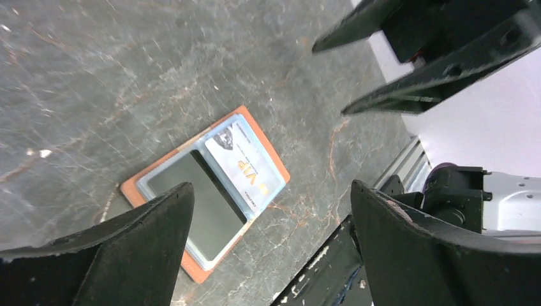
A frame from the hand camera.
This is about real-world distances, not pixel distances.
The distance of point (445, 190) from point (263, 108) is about 260 mm.
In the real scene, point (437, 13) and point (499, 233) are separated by 281 mm, point to point.
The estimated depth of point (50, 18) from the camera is 209 mm.
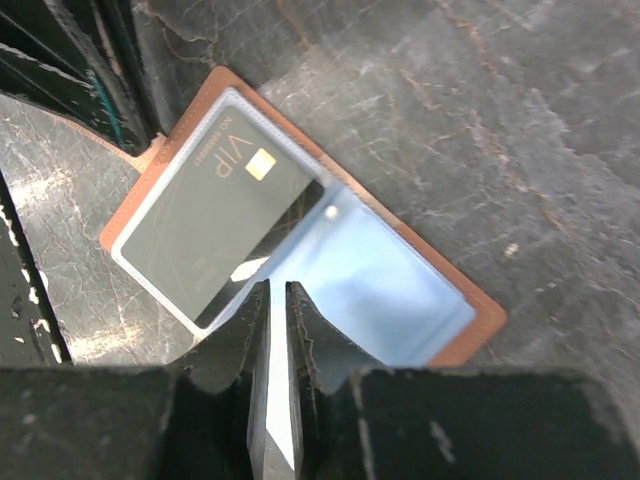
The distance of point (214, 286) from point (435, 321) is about 97 mm.
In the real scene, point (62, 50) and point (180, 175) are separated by 67 mm, point to point.
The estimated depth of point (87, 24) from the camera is 127 mm.
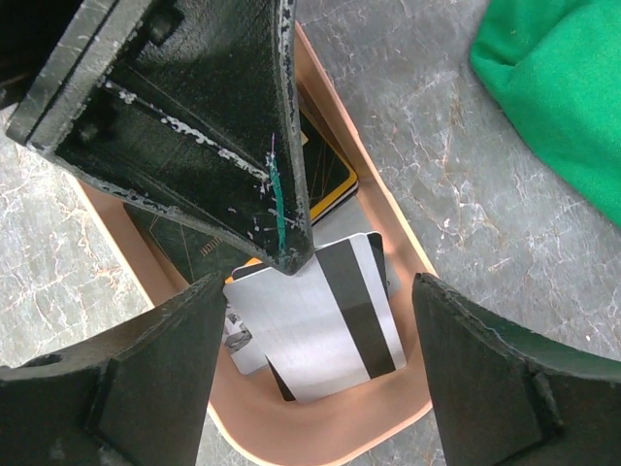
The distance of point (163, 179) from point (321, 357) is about 98 mm.
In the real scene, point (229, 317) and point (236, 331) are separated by 7 mm, point to point.
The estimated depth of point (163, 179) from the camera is 115 mm.
